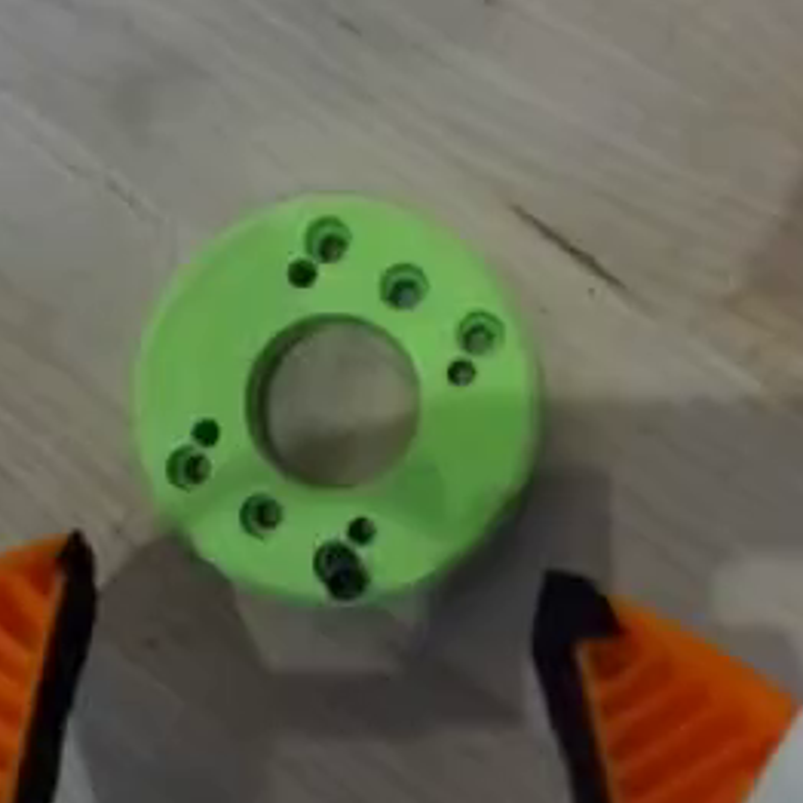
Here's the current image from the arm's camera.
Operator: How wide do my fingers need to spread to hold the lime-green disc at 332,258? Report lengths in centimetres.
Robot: 8.5 cm
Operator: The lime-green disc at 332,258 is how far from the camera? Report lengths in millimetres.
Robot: Around 247 mm.
